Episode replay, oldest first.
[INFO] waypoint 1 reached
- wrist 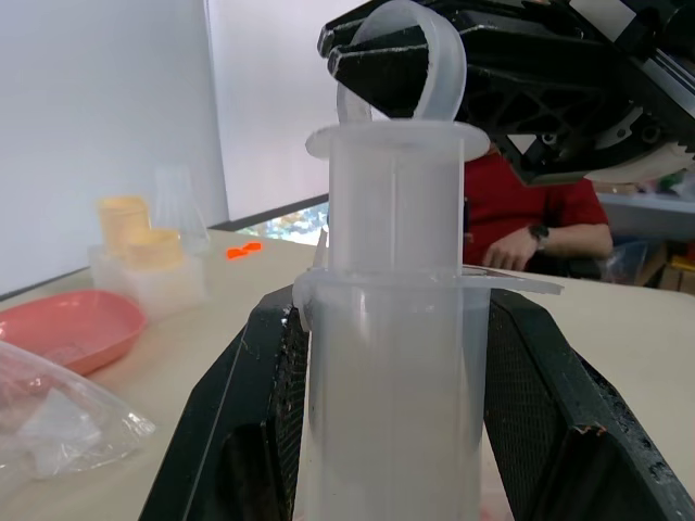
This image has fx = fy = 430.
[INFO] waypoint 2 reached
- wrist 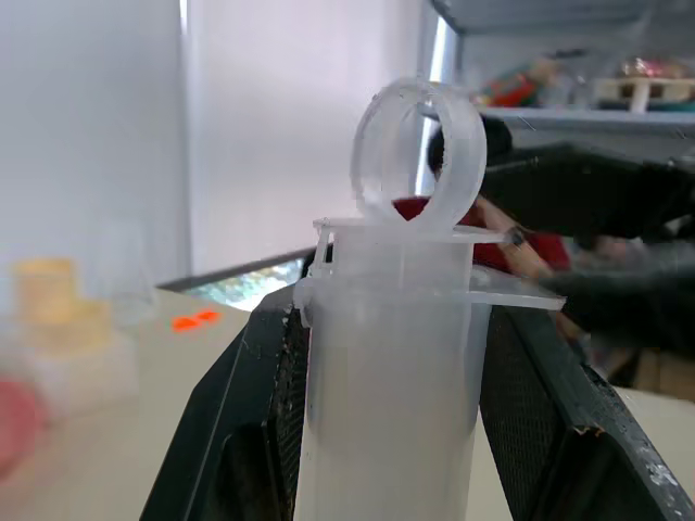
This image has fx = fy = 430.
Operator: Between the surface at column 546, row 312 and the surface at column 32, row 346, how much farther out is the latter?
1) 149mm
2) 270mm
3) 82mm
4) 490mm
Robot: 2) 270mm
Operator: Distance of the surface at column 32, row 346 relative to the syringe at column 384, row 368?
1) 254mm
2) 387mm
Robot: 2) 387mm
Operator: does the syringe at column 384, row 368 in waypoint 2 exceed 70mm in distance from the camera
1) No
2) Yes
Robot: 2) Yes
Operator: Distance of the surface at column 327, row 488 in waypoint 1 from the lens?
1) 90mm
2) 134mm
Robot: 1) 90mm
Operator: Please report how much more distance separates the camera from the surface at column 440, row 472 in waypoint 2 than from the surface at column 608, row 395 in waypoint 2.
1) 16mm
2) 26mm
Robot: 2) 26mm
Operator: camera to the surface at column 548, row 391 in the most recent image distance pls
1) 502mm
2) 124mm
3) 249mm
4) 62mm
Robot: 4) 62mm
